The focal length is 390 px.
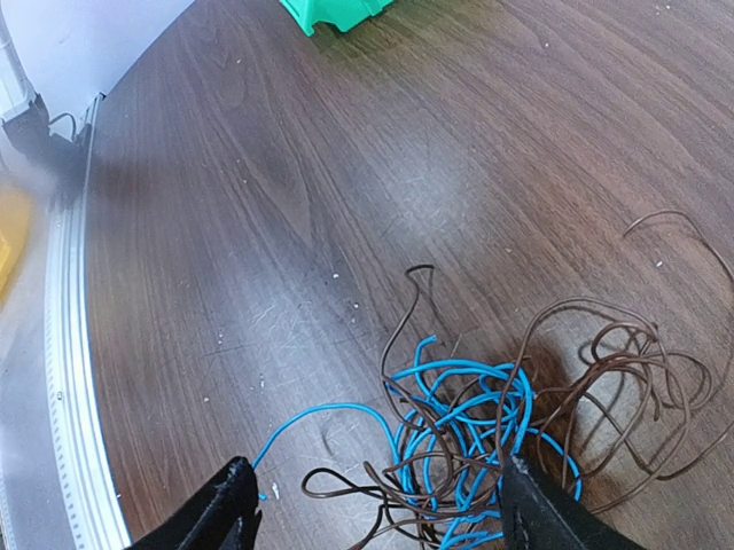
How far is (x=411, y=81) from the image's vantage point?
0.757ft

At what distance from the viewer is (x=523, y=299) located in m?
0.164

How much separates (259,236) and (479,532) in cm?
21.1

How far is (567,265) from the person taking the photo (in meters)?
0.159

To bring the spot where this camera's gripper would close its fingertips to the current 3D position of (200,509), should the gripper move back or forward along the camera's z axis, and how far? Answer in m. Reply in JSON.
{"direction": "back", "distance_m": 0.028}

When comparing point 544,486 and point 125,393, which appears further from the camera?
point 125,393

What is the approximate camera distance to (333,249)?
216mm

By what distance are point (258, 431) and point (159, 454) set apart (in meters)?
0.104

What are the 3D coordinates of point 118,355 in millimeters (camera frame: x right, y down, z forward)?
(-223, 73, 287)

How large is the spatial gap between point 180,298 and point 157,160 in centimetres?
18.0

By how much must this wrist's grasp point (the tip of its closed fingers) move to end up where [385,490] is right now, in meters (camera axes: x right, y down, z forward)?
(0.004, 0.046, 0.068)

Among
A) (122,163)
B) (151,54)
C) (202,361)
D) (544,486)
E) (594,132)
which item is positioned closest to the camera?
(544,486)

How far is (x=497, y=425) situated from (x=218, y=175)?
266mm

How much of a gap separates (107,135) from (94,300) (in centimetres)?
29.9

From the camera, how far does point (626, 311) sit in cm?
14.1

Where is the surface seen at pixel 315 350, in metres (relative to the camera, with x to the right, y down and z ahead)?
(-0.030, 0.041, 0.202)

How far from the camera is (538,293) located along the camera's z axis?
0.162 meters

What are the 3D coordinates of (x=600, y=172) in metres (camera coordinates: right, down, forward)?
(0.111, -0.049, 0.163)

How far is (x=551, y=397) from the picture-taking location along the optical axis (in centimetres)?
14.6

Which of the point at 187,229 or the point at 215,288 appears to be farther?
the point at 187,229

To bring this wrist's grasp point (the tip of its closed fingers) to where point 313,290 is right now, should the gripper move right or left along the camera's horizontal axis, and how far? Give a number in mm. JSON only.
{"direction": "left", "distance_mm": 34}

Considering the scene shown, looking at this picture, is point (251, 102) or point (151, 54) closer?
point (251, 102)

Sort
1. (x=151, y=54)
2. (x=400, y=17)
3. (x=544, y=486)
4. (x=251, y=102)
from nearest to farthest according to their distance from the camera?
(x=544, y=486) < (x=400, y=17) < (x=251, y=102) < (x=151, y=54)

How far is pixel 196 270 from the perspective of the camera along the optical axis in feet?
0.873

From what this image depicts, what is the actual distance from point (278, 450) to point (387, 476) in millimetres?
66

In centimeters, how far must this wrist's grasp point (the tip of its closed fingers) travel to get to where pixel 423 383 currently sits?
8.1

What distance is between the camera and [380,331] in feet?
0.622
